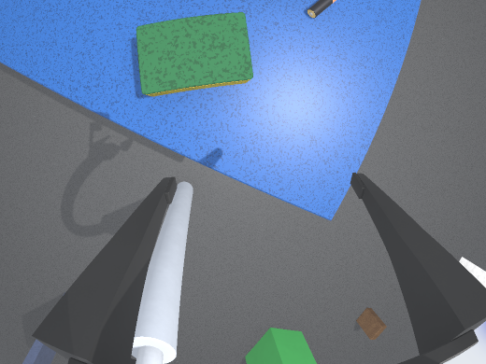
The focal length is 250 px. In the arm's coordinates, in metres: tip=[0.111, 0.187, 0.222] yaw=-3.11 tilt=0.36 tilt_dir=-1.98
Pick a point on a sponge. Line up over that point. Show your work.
Sponge: at (193, 53)
Spot straight below the gripper: (233, 143)
Offset right in the image ≈ -0.042 m
Offset up in the image ≈ 0.097 m
Image right, in the arm's axes = (cos(yaw), sin(yaw)) = (cos(-3.11), sin(-3.11)) = (-1.000, -0.032)
Image up, in the arm's axes = (-sin(yaw), cos(yaw)) = (0.032, -1.000)
Move = offset right · image right + offset up · image up = -0.042 · (-1.000, -0.032) + 0.097 · (0.032, -1.000) = (0.045, -0.096) m
Goal = tip + move = (0.111, 0.187) + (0.045, -0.096) = (0.156, 0.091) m
Length of the move = √(0.045² + (-0.096)²) = 0.106 m
Lined up before moving (within 0.02 m)? 0.106 ≥ 0.02, so no
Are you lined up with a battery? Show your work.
Battery: at (322, 4)
Spot straight below the gripper: (233, 143)
Offset right in the image ≈ 0.114 m
Offset up in the image ≈ 0.176 m
Image right, in the arm's axes = (cos(yaw), sin(yaw)) = (cos(-3.11), sin(-3.11)) = (-1.000, -0.032)
Image up, in the arm's axes = (-sin(yaw), cos(yaw)) = (0.032, -1.000)
Move = offset right · image right + offset up · image up = 0.114 · (-1.000, -0.032) + 0.176 · (0.032, -1.000) = (-0.108, -0.180) m
Goal = tip + move = (0.111, 0.187) + (-0.108, -0.180) = (0.003, 0.007) m
Length of the move = √((-0.108)² + (-0.180)²) = 0.210 m
Lined up (within 0.02 m)? 0.210 ≥ 0.02, so no
